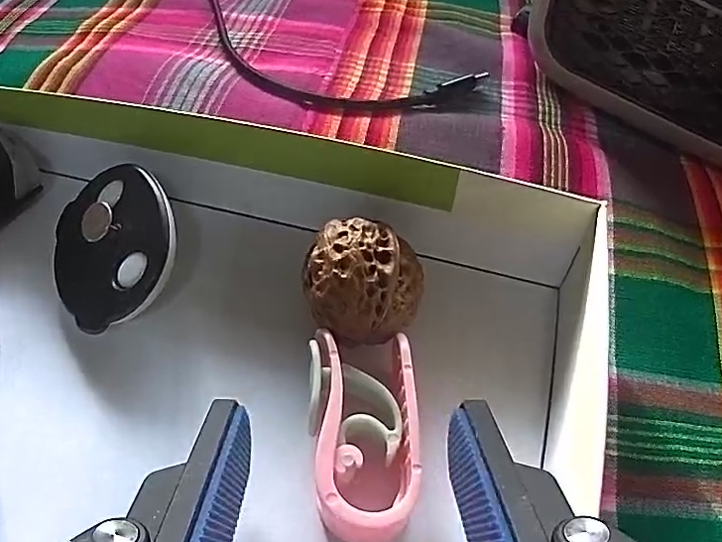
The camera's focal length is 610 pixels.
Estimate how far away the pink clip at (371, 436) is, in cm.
12.7
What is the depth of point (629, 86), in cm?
20.2
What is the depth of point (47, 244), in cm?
17.2
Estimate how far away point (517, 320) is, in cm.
15.9
